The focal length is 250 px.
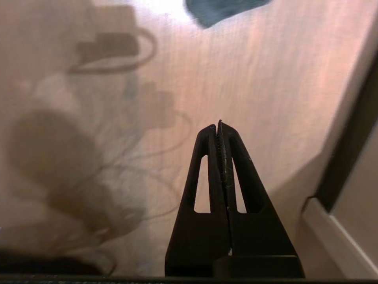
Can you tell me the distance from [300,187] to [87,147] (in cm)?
42.9

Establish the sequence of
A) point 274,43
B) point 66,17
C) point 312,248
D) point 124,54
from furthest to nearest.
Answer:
point 312,248, point 274,43, point 124,54, point 66,17

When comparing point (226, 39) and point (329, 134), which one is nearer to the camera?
point (226, 39)

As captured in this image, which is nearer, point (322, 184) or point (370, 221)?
point (370, 221)

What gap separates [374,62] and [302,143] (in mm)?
172

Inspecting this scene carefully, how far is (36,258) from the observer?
479 mm

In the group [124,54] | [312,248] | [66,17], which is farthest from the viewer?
[312,248]

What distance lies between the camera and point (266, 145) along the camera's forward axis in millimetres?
452

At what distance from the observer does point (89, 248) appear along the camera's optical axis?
19.50 inches

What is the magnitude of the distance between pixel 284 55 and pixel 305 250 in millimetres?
545

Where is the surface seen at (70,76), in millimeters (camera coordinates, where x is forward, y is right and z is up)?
(320, -149, 82)

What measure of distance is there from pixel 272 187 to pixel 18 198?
45.3 centimetres

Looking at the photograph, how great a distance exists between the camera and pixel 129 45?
31.6 centimetres

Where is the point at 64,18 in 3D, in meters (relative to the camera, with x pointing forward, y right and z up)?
(0.285, -0.141, 0.139)

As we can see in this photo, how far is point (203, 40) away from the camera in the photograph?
13.10 inches

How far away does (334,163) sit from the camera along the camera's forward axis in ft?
1.63

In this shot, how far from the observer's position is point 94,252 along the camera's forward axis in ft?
1.66

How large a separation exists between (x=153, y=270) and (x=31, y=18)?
540 millimetres

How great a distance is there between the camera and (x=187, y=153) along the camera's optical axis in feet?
1.40

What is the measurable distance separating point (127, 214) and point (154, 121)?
0.645 ft

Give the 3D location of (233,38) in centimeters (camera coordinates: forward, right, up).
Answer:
(34.1, 5.9, 14.1)

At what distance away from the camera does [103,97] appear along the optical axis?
34.3 centimetres

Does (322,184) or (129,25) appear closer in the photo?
(129,25)
